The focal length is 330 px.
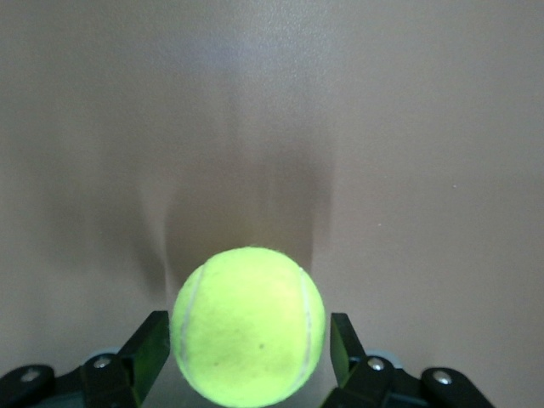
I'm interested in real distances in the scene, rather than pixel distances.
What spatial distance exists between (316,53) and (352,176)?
0.064 m

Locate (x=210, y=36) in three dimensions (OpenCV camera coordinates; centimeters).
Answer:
(-3.0, -7.8, 15.2)

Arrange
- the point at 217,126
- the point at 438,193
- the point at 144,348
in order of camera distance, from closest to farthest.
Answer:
the point at 144,348 → the point at 217,126 → the point at 438,193

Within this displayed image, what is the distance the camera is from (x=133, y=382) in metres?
0.115

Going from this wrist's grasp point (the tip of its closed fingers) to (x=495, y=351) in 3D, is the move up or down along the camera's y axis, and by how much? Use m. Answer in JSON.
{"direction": "down", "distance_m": 0.033}

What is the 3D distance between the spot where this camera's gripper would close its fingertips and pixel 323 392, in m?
0.070

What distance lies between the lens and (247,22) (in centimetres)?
15.3

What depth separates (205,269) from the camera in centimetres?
13.4

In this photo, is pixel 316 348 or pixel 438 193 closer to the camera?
pixel 316 348

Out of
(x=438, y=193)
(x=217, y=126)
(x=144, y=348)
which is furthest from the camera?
(x=438, y=193)

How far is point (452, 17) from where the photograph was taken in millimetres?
167

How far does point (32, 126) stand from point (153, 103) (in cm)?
5.4

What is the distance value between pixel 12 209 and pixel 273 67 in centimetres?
13.9

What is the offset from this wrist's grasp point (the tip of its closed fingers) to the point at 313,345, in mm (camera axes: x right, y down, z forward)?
(26, -4, -34)

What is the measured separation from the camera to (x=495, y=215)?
0.624ft

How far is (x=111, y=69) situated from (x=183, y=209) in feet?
0.234

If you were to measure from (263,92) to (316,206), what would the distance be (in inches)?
2.49

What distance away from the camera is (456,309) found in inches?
7.74

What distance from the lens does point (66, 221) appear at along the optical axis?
0.511ft

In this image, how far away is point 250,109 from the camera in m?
0.160

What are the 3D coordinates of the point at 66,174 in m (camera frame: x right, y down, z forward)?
(-0.097, -0.014, 0.152)

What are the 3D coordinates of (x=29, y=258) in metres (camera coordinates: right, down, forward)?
(-0.117, 0.026, 0.156)

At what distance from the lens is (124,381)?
0.101m

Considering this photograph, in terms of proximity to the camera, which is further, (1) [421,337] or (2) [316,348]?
(1) [421,337]

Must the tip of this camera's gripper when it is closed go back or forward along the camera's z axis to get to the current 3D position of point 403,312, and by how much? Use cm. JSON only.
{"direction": "forward", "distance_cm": 2.8}

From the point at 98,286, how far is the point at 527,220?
0.243m

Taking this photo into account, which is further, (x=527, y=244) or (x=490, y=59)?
(x=527, y=244)
